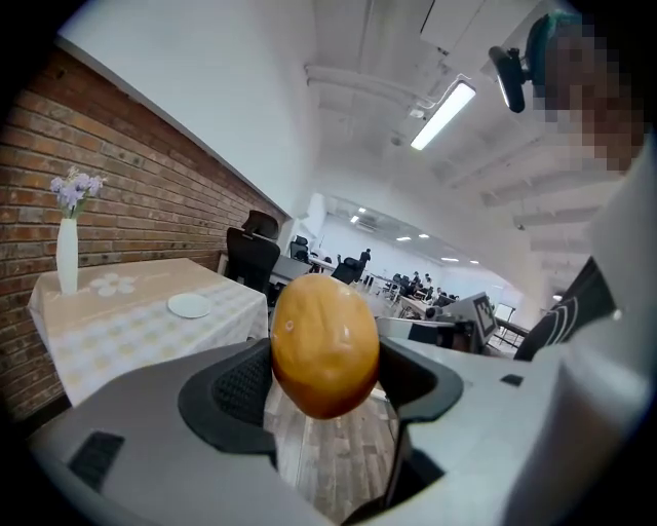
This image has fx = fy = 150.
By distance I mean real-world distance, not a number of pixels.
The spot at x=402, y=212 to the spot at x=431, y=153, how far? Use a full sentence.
Going straight from the spot at x=402, y=212 to the spot at x=431, y=153 covers 1.30 m.

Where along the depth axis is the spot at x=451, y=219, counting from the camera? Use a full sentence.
The spot at x=451, y=219 has a depth from the camera of 2.96 m.

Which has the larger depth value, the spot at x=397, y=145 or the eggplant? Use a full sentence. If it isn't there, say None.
None

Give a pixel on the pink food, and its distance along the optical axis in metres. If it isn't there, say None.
None

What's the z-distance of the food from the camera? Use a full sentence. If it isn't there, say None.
The camera is separated from the food by 0.05 m.

